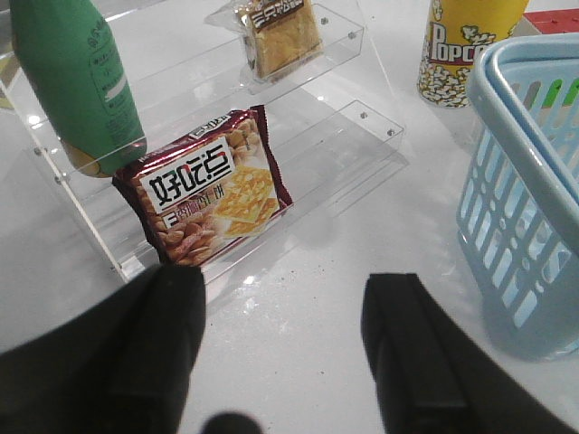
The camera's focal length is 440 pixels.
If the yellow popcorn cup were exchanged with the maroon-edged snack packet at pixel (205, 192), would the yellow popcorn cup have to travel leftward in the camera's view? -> yes
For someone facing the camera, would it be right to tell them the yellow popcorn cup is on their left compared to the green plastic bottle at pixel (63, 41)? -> yes
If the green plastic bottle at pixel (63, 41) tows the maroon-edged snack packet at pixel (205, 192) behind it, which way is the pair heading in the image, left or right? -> left
